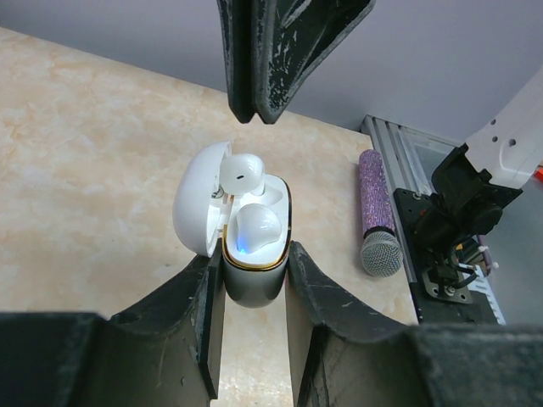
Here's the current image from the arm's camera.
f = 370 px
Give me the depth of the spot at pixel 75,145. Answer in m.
0.460 meters
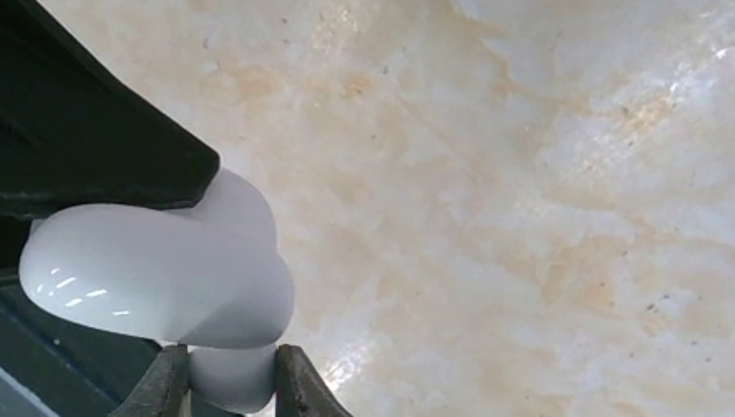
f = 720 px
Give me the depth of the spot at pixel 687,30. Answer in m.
0.278 meters
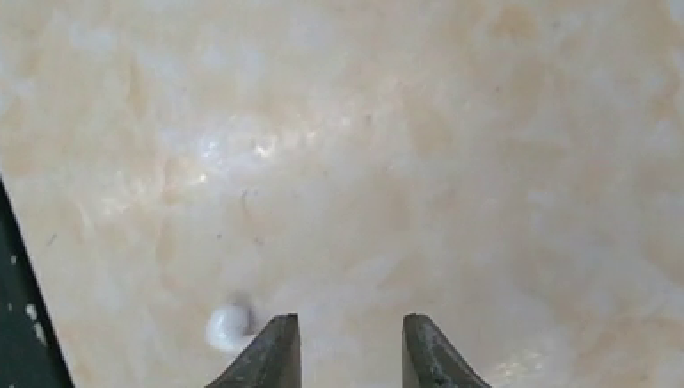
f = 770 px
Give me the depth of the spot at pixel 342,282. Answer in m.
0.292 meters
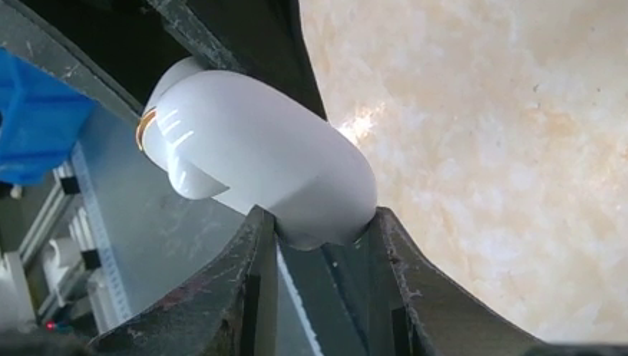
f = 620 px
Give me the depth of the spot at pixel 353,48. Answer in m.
0.502 meters
